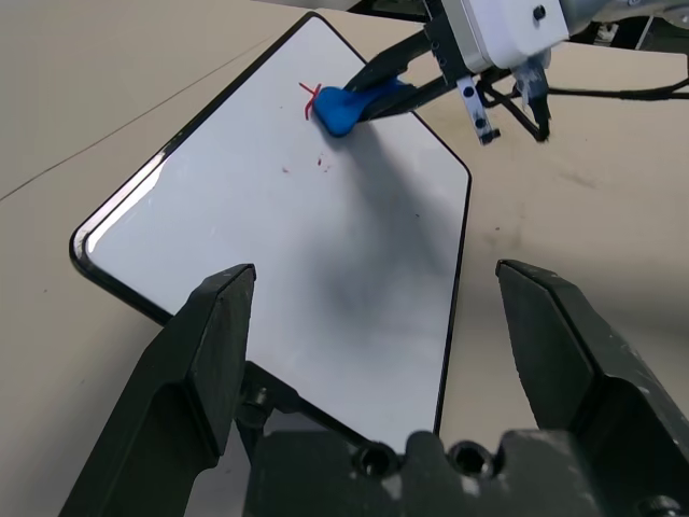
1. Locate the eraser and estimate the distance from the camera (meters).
x=341, y=107, 0.284 m
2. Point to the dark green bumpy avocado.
I don't see a dark green bumpy avocado.
